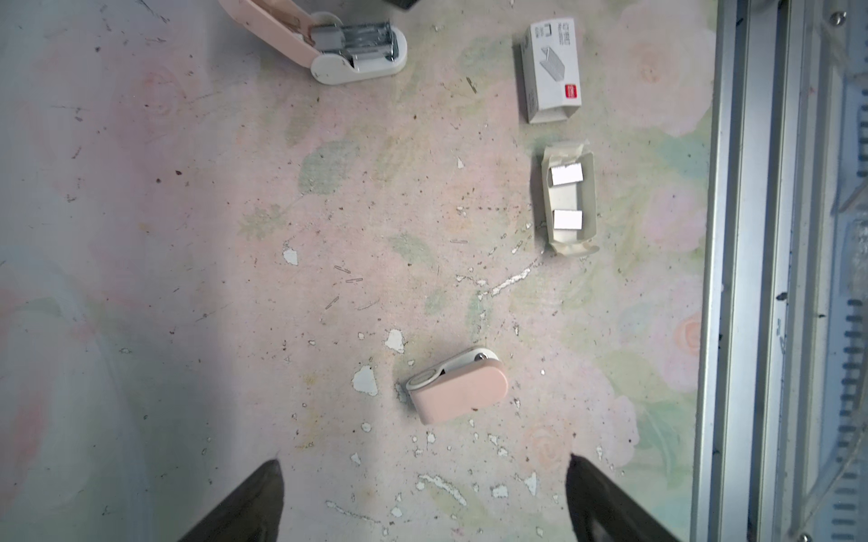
Q: Which side of the staples do I put my fingers on to slide it closer to the gripper, left or right, in the camera view?
A: Right
Q: If one sentence says the staples is not left of centre and another says the staples is not right of centre, which sentence is correct, the first or the second?
A: The first
